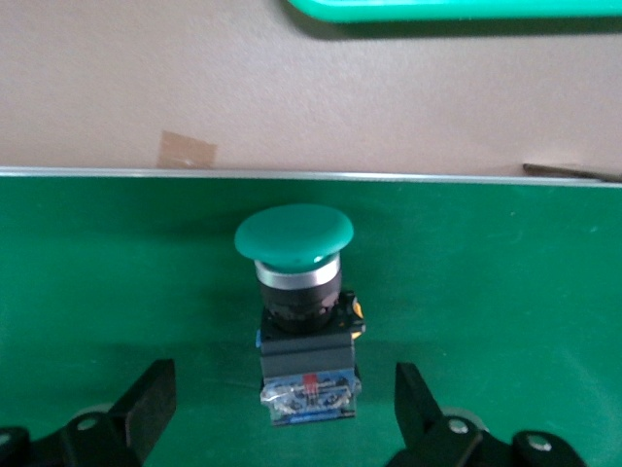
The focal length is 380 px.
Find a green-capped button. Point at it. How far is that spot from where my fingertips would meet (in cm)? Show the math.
Where the fingertips would meet: pixel (288, 372), depth: about 16.4 cm
Green-capped button: pixel (290, 237), depth: about 12.6 cm
Ahead = object depth - fingertip depth = 12.6 - 16.4 = -3.8 cm
Right of the fingertips: about 0.3 cm
Down from the fingertips: about -5.9 cm
Straight-line distance = sqrt(ahead^2 + right^2 + down^2) = sqrt((-3.8)^2 + 0.3^2 + (-5.9)^2) = 7.0 cm
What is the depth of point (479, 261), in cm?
15.3
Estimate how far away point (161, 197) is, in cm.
13.9
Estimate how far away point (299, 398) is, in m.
0.137
